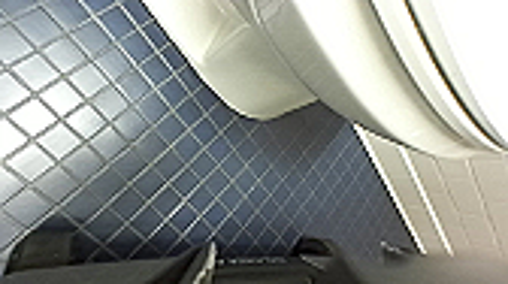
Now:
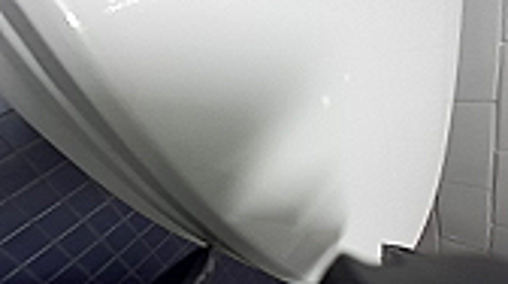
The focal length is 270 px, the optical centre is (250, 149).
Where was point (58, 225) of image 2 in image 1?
[217, 185]
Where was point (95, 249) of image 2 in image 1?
[242, 205]
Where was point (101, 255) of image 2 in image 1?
[246, 210]
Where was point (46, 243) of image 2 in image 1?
[212, 199]
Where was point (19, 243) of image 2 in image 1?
[196, 198]
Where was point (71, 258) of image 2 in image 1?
[228, 211]
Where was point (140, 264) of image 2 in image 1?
[273, 218]
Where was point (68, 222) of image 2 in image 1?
[222, 183]
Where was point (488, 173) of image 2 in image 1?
out of view
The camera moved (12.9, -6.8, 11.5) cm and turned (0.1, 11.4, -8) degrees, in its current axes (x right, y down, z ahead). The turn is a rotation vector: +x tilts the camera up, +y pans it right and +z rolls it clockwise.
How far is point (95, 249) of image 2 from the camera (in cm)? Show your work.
Same point in image 1: (242, 205)
Lens distortion: small
Corrected for the turn = (242, 205) rotated by (-0.1, -11.4, 8) degrees = (179, 202)
Disparity in x = 179 - 95 = 84 px
Pixels from centre = 179 - 250 = -71 px
Depth = (focal length * move right - pixels from centre * move ahead) / disparity = (270 * 12.9 - (-71) * 11.5) / 84 = (3483 - (-816.5)) / 84 = 4299.5 / 84 = 51.2 cm
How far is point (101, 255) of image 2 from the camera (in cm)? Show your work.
Same point in image 1: (246, 210)
Lens distortion: small
Corrected for the turn = (246, 210) rotated by (-0.1, -11.4, 8) degrees = (183, 207)
Disparity in x = 183 - 101 = 82 px
Pixels from centre = 183 - 250 = -67 px
Depth = (focal length * move right - pixels from centre * move ahead) / disparity = (270 * 12.9 - (-67) * 11.5) / 82 = (3483 - (-770.5)) / 82 = 4253.5 / 82 = 51.9 cm
